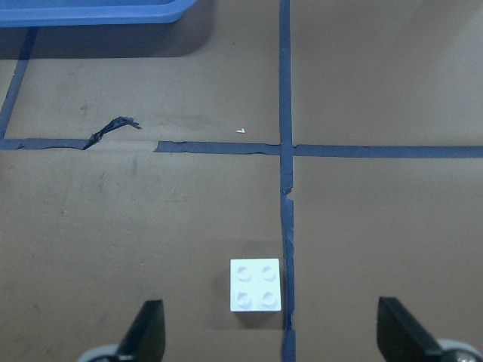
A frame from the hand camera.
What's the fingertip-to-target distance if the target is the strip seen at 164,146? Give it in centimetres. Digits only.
16.6

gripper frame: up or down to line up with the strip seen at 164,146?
up

